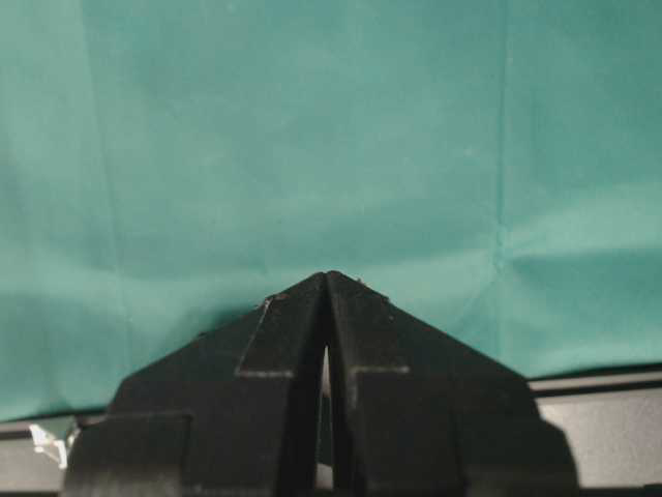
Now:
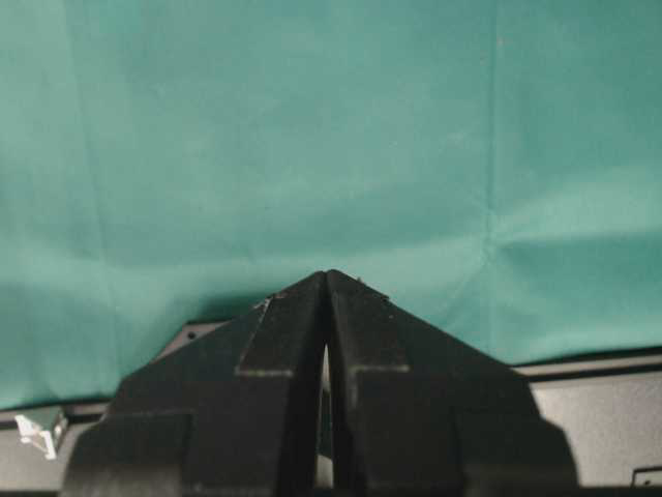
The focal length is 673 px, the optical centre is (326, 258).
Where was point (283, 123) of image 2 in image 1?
[296, 138]
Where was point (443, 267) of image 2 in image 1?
[453, 281]
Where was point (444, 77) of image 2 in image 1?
[454, 93]
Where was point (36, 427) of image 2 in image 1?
[50, 436]
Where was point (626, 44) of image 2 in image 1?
[635, 61]
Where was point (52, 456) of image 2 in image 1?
[65, 465]
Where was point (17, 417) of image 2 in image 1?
[31, 427]
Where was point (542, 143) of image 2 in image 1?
[552, 159]
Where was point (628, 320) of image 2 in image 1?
[638, 336]
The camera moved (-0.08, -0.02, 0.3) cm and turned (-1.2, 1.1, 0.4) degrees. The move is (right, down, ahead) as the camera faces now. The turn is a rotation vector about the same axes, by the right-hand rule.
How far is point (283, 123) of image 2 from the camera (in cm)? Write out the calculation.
Match in image 1: (296, 138)
Lens distortion: small
With the camera's turn undone = (296, 138) rotated by (1.2, -1.1, -0.4) degrees = (282, 124)
Parallax in x = 282 − 283 = -1 px, too small to triangulate
Estimated depth ≈ 25.2 cm
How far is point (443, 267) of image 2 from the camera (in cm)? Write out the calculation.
Match in image 1: (453, 281)
Lens distortion: small
With the camera's turn undone = (453, 281) rotated by (1.2, -1.1, -0.4) degrees = (440, 266)
Parallax in x = 440 − 443 = -3 px, too small to triangulate
Estimated depth ≈ 27.2 cm
